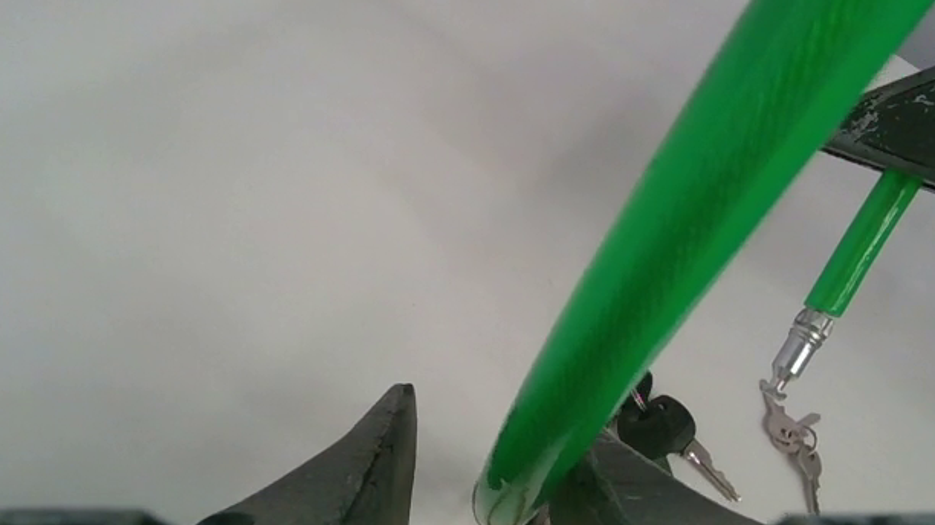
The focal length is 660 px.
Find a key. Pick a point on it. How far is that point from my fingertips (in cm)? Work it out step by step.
Where the fingertips would meet: pixel (479, 397), depth: about 14.9 cm
Key: pixel (807, 458), depth: about 29.4 cm
Forward = object depth - fingertip depth = 29.4 - 14.9 = 14.5 cm
Right of the fingertips: about 14.5 cm
Down from the fingertips: about 4.5 cm
Total distance = sqrt(forward^2 + right^2 + down^2) = sqrt(14.5^2 + 14.5^2 + 4.5^2) = 21.0 cm
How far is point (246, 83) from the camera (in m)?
0.344
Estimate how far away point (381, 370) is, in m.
0.271
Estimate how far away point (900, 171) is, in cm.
21.1
